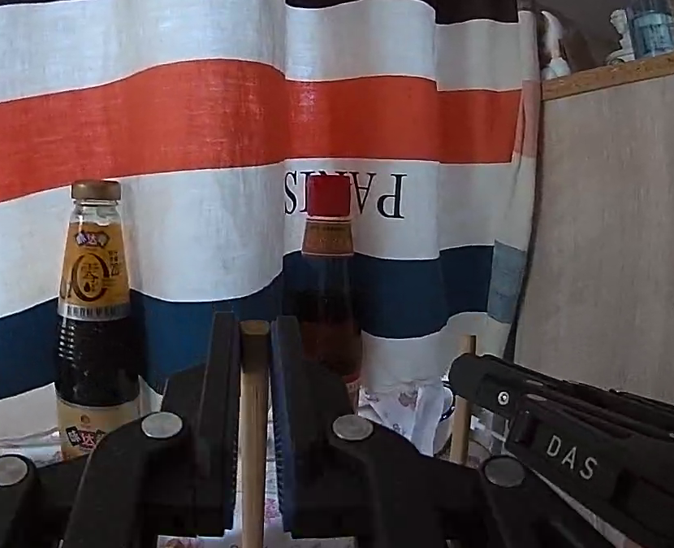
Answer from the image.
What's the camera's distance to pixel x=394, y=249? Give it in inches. 15.1 in
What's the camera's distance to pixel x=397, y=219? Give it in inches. 14.9 in
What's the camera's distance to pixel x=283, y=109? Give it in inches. 13.1 in
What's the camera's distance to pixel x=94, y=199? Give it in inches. 11.0 in
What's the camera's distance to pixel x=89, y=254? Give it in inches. 10.9 in
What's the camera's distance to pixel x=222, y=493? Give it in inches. 2.8 in
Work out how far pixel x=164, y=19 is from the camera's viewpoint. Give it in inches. 9.9 in
